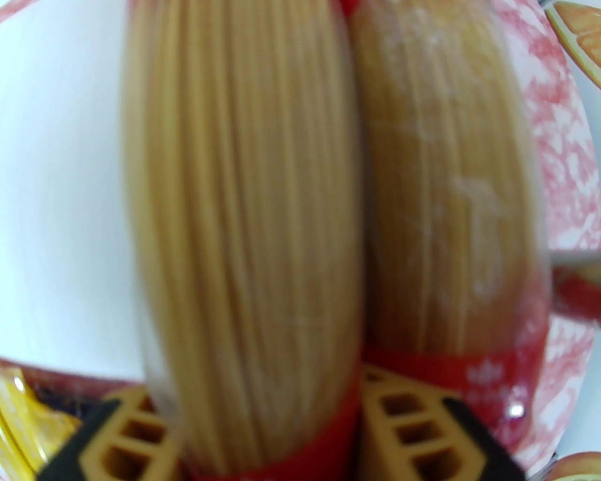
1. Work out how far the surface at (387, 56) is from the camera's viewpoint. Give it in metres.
0.073 metres
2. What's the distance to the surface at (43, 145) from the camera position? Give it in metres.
0.095 metres
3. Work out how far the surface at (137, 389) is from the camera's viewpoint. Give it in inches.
2.6 inches
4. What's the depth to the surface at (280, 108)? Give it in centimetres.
5.3 centimetres
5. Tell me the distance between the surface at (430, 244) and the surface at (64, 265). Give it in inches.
4.8 inches
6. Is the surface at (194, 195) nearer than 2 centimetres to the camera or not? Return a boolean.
false
